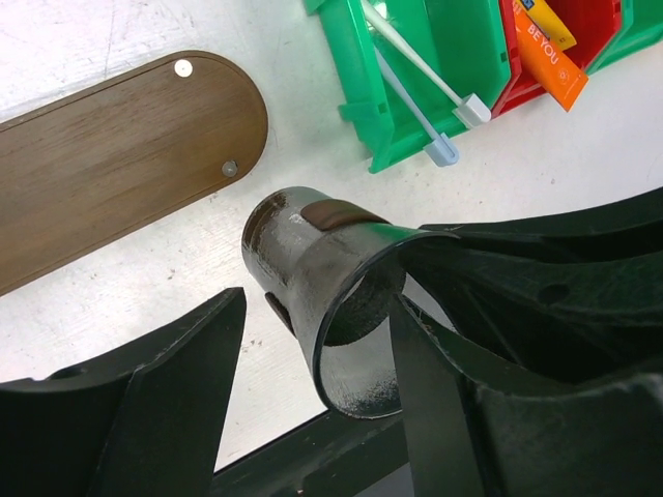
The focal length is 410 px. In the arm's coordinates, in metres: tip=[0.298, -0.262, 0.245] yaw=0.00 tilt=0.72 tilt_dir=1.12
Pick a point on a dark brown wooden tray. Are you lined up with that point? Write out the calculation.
Dark brown wooden tray: pixel (104, 166)
Spot straight below the gripper: (315, 299)
Error right in the image: about -0.093 m
Error up in the image: about 0.041 m
Image right, in the arm's axes = (cos(yaw), sin(yaw)) = (cos(0.00), sin(0.00)) = (1.000, 0.000)
Image up, in the arm's axes = (-sin(yaw), cos(yaw)) = (0.000, 1.000)
Move = error right * image right + error up * image up = -0.093 * (1.000, 0.000) + 0.041 * (0.000, 1.000) = (-0.093, 0.041) m
Target = tip + move = (0.298, -0.262) + (-0.093, 0.041) = (0.205, -0.221) m
Distance to move = sqrt((-0.093)^2 + 0.041^2) = 0.102 m
Lined up (within 0.02 m)? 0.102 >= 0.02, so no
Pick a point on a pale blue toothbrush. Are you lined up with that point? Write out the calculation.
Pale blue toothbrush: pixel (409, 104)
Spot straight below the gripper: (315, 299)
Error right in the image: about 0.143 m
Error up in the image: about 0.091 m
Image right, in the arm's axes = (cos(yaw), sin(yaw)) = (cos(0.00), sin(0.00)) = (1.000, 0.000)
Image up, in the arm's axes = (-sin(yaw), cos(yaw)) = (0.000, 1.000)
Move = error right * image right + error up * image up = 0.143 * (1.000, 0.000) + 0.091 * (0.000, 1.000) = (0.143, 0.091) m
Target = tip + move = (0.298, -0.262) + (0.143, 0.091) = (0.441, -0.171) m
Distance to move = sqrt(0.143^2 + 0.091^2) = 0.169 m
Lined up (within 0.02 m)? 0.169 >= 0.02, so no
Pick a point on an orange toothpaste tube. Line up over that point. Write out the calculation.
Orange toothpaste tube: pixel (551, 64)
Spot straight below the gripper: (315, 299)
Error right in the image: about 0.276 m
Error up in the image: about 0.128 m
Image right, in the arm's axes = (cos(yaw), sin(yaw)) = (cos(0.00), sin(0.00)) = (1.000, 0.000)
Image up, in the arm's axes = (-sin(yaw), cos(yaw)) = (0.000, 1.000)
Move = error right * image right + error up * image up = 0.276 * (1.000, 0.000) + 0.128 * (0.000, 1.000) = (0.276, 0.128) m
Target = tip + move = (0.298, -0.262) + (0.276, 0.128) = (0.574, -0.134) m
Distance to move = sqrt(0.276^2 + 0.128^2) = 0.304 m
Lined up already (within 0.02 m)? 0.304 >= 0.02, so no
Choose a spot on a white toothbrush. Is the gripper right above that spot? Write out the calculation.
White toothbrush: pixel (414, 57)
Spot straight below the gripper: (315, 299)
Error right in the image: about 0.148 m
Error up in the image: about 0.128 m
Image right, in the arm's axes = (cos(yaw), sin(yaw)) = (cos(0.00), sin(0.00)) = (1.000, 0.000)
Image up, in the arm's axes = (-sin(yaw), cos(yaw)) = (0.000, 1.000)
Move = error right * image right + error up * image up = 0.148 * (1.000, 0.000) + 0.128 * (0.000, 1.000) = (0.148, 0.128) m
Target = tip + move = (0.298, -0.262) + (0.148, 0.128) = (0.446, -0.134) m
Distance to move = sqrt(0.148^2 + 0.128^2) = 0.196 m
Lined up (within 0.02 m)? 0.196 >= 0.02, so no
